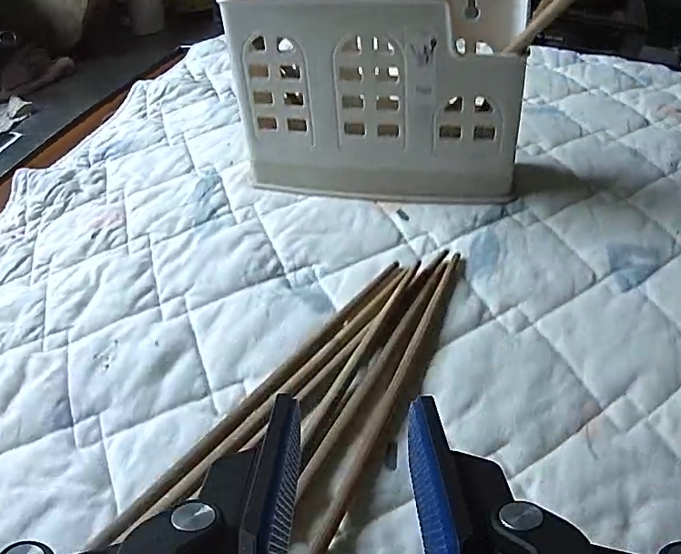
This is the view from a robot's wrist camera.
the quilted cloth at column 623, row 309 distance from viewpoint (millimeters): 288
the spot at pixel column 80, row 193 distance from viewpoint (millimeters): 427
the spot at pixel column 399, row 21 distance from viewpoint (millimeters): 297
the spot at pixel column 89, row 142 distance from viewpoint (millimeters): 512
